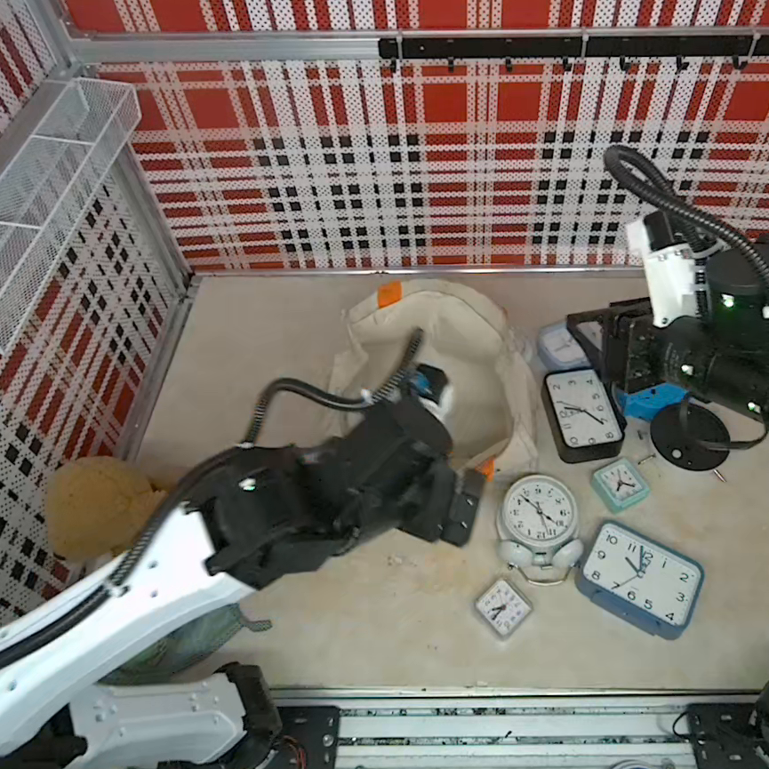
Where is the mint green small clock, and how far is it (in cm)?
(620, 484), 93.2 cm
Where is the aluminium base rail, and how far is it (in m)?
(415, 764), 0.736 m
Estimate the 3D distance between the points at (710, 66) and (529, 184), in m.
0.34
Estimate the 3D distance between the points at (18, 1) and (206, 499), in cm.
78.7
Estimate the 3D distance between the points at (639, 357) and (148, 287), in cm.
97.1
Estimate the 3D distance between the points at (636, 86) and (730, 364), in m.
0.66
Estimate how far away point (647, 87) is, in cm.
99.4
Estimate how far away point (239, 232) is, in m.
1.20
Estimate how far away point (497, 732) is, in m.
0.76
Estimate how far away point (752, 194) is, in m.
1.15
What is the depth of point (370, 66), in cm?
96.3
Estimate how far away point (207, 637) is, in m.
0.82
